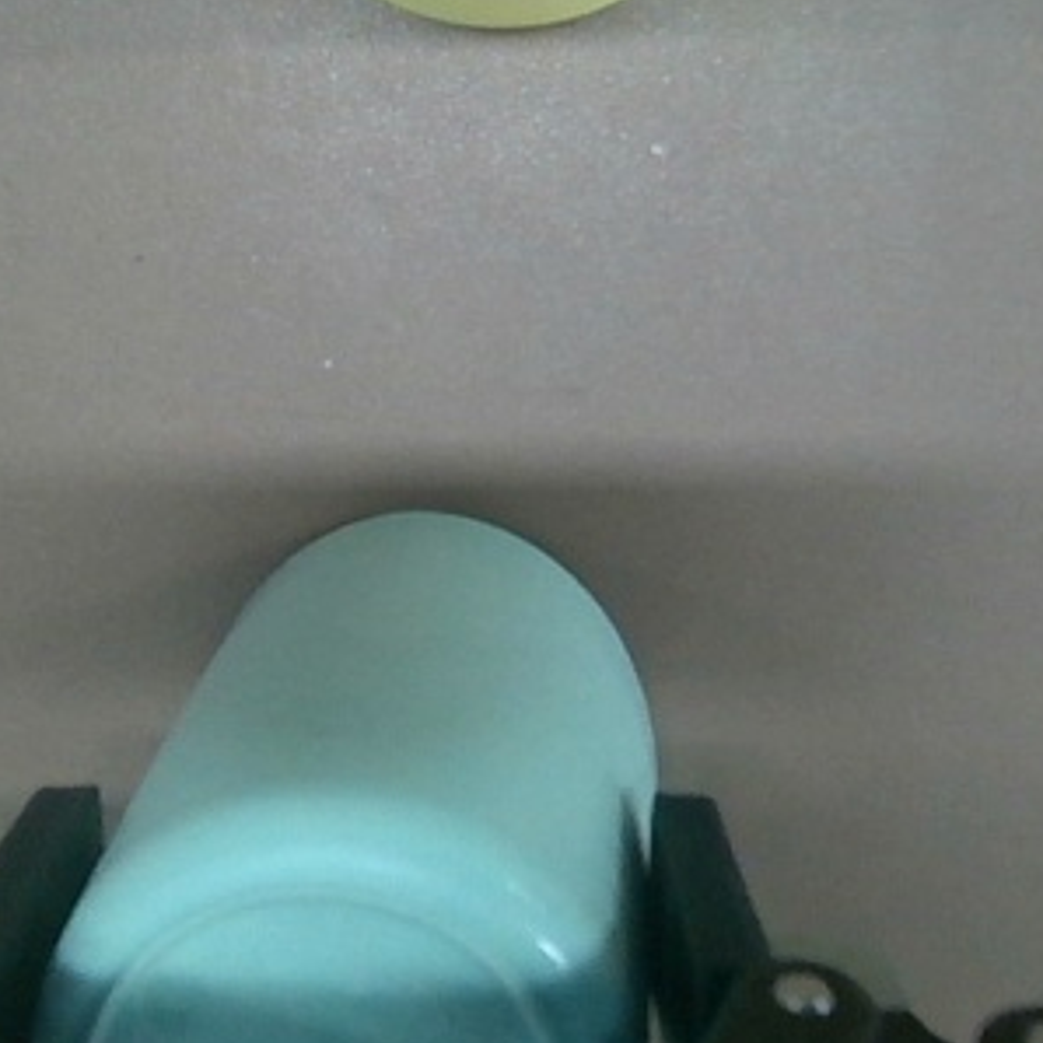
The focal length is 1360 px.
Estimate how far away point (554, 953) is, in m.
0.12
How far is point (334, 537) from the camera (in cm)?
19.6
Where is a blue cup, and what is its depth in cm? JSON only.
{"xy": [344, 978], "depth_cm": 11.9}
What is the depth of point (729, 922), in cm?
12.6
